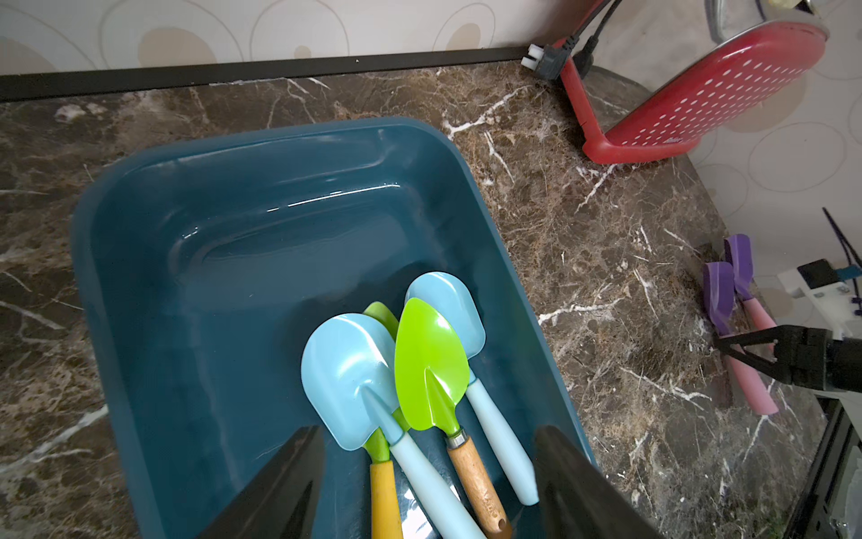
Would you say the yellow-handled shovel at x=386, y=494 is less than 30 centimeters from the gripper's fingertips? (yes/no)
yes
How far away along the pointing direction is the green shovel at x=429, y=364 from the gripper fingertips?
12.2 centimeters
